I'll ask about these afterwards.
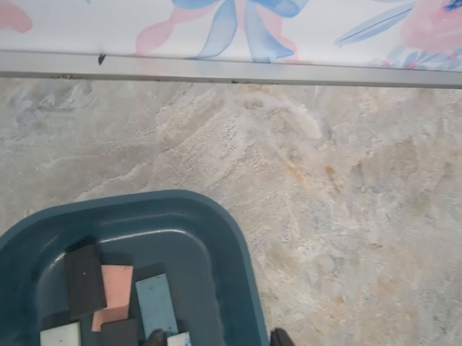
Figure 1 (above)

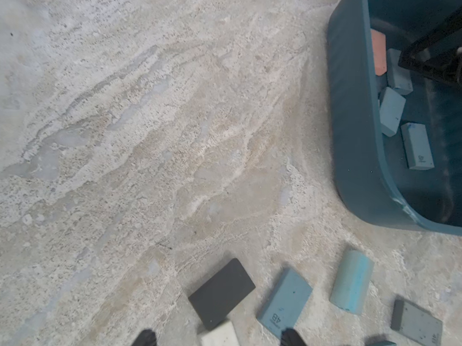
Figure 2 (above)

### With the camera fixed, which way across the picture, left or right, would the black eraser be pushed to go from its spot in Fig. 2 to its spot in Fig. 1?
Left.

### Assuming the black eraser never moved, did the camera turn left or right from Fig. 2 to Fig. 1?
Right.

